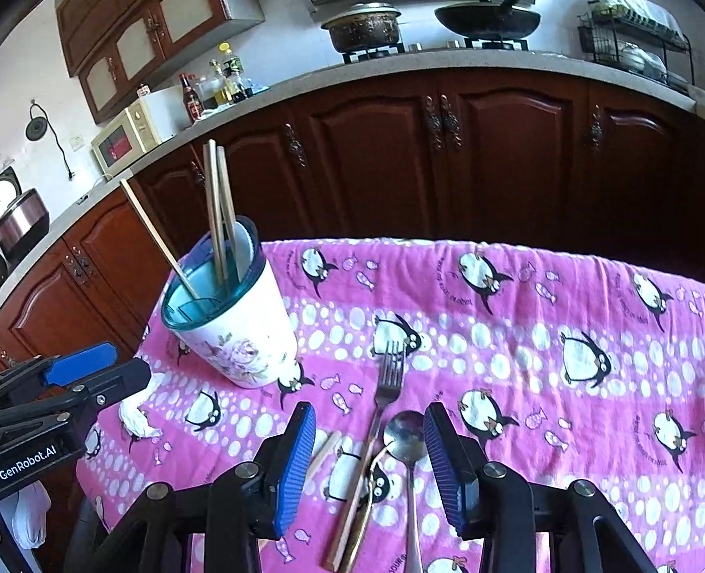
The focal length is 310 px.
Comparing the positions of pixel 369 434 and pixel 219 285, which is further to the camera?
pixel 219 285

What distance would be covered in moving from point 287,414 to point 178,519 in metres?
0.227

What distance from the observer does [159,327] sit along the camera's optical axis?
428 millimetres

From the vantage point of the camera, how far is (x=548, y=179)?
0.702 m

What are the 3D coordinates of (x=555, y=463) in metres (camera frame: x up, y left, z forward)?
(-0.128, -0.155, 0.169)

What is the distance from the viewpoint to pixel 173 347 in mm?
392

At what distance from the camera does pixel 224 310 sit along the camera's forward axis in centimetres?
23.6

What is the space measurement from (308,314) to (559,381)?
280 mm

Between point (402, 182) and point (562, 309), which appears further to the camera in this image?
point (402, 182)

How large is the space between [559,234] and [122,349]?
1646 mm

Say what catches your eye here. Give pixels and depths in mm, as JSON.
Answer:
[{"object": "pink penguin cloth", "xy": [563, 297], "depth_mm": 248}, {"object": "metal spoon", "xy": [407, 459], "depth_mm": 212}, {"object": "fork", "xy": [386, 393], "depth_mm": 265}, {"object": "thin brass-coloured utensil", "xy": [357, 544], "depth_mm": 165}]

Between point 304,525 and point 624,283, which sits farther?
point 624,283

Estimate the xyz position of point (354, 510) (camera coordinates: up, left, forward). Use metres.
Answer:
(-0.165, 0.000, 0.187)

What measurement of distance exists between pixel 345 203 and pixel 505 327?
2.534ft

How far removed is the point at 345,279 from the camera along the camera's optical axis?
355 millimetres

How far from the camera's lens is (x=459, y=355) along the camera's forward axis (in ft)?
0.894

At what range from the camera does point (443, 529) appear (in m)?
0.161

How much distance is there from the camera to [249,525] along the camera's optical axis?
54 millimetres
